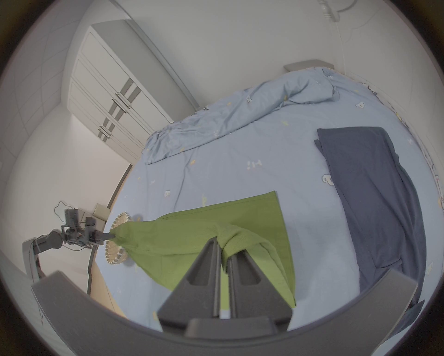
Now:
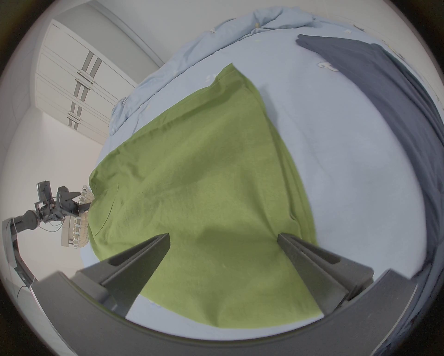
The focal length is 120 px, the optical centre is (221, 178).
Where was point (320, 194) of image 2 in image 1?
[298, 262]
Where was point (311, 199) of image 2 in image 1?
[294, 264]
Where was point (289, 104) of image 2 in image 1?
[296, 215]
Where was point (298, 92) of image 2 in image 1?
[303, 206]
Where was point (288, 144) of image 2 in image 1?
[290, 239]
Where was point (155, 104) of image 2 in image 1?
[201, 164]
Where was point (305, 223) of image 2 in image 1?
[290, 272]
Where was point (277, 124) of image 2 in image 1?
[288, 227]
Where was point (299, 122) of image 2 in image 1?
[298, 228]
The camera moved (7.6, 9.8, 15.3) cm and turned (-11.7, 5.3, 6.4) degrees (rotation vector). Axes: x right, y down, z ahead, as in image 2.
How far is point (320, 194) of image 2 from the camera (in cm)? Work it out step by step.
Same point in image 1: (298, 262)
Lens distortion: too large to triangulate
Depth ≈ 7.6 cm
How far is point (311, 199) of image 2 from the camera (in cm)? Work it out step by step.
Same point in image 1: (294, 264)
Lens distortion: too large to triangulate
Depth ≈ 7.9 cm
